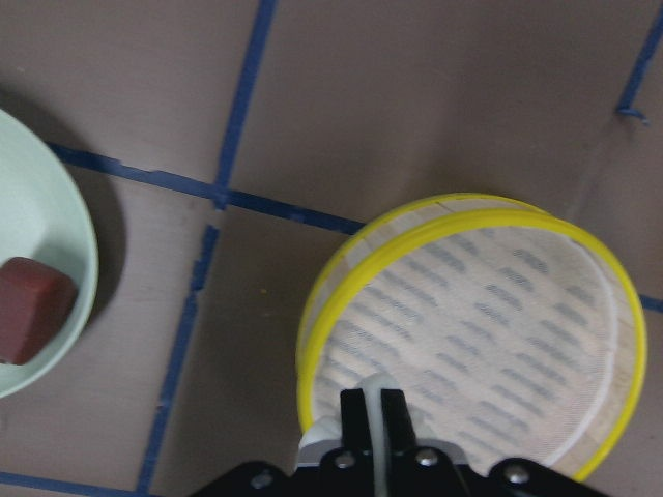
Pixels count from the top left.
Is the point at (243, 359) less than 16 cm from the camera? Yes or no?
No.
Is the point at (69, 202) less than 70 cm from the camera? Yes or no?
Yes.
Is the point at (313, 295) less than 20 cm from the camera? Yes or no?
No.
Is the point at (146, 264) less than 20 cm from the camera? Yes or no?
No.
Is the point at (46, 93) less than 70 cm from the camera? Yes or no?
Yes.
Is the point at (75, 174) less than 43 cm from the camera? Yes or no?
Yes.
